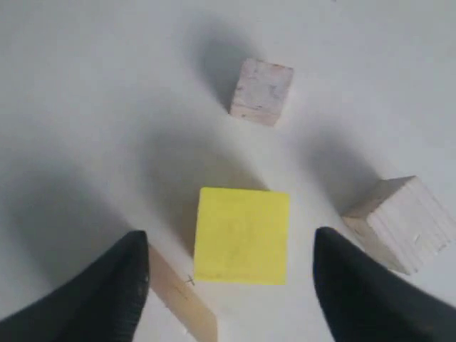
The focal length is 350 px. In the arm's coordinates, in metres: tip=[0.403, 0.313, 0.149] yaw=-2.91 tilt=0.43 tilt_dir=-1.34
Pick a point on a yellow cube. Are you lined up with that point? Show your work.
Yellow cube: pixel (243, 224)
Where the gripper would land: (225, 220)
Offset right in the image ≈ 0.012 m
Offset up in the image ≈ -0.002 m
Image right, in the arm's axes = (cos(yaw), sin(yaw)) = (cos(-2.91), sin(-2.91)) = (-0.973, -0.230)
Image up, in the arm's axes = (-sin(yaw), cos(yaw)) = (0.230, -0.973)
Move = offset right · image right + offset up · image up = 0.012 · (-0.973, -0.230) + (-0.002) · (0.230, -0.973) = (-0.012, -0.001) m
Target = tip + move = (0.403, 0.313) + (-0.012, -0.001) = (0.391, 0.312) m
Distance to move = √((-0.012)² + (-0.001)²) = 0.012 m
Lined up (within 0.02 m)? 0.012 < 0.02, so yes
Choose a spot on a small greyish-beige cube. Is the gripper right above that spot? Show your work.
Small greyish-beige cube: pixel (263, 85)
Where the gripper would land: (225, 220)
Offset right in the image ≈ 0.029 m
Offset up in the image ≈ 0.099 m
Image right, in the arm's axes = (cos(yaw), sin(yaw)) = (cos(-2.91), sin(-2.91)) = (-0.973, -0.230)
Image up, in the arm's axes = (-sin(yaw), cos(yaw)) = (0.230, -0.973)
Move = offset right · image right + offset up · image up = 0.029 · (-0.973, -0.230) + 0.099 · (0.230, -0.973) = (-0.005, -0.103) m
Target = tip + move = (0.403, 0.313) + (-0.005, -0.103) = (0.398, 0.210) m
Distance to move = √((-0.005)² + (-0.103)²) = 0.103 m
Lined up (within 0.02 m)? 0.103 ≥ 0.02, so no
